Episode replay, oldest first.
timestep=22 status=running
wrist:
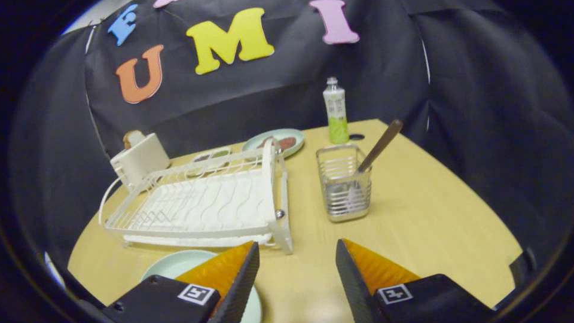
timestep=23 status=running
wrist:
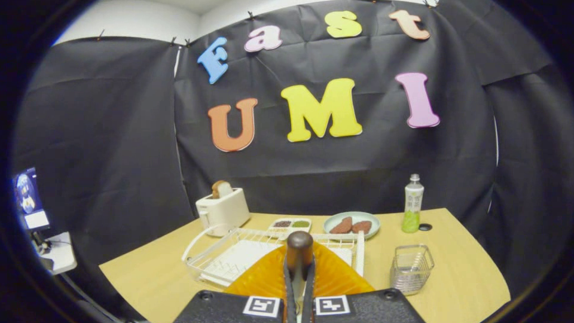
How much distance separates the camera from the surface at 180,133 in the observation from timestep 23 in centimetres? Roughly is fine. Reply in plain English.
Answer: Maybe 111 cm.
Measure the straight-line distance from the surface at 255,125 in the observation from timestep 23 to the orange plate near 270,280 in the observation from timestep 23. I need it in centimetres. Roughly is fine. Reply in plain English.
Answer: Somewhere around 95 cm.
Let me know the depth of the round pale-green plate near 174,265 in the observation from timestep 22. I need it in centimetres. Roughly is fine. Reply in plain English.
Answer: About 24 cm from the camera.
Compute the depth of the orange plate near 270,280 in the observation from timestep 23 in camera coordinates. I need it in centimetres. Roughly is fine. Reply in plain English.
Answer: It's roughly 9 cm from the lens.
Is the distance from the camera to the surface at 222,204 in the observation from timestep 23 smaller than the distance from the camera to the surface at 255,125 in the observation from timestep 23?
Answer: yes
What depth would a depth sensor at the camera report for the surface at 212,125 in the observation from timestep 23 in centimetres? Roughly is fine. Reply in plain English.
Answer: Maybe 106 cm.
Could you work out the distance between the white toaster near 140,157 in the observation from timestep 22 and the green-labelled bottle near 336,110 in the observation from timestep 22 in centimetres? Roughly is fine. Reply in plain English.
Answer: Just about 67 cm.
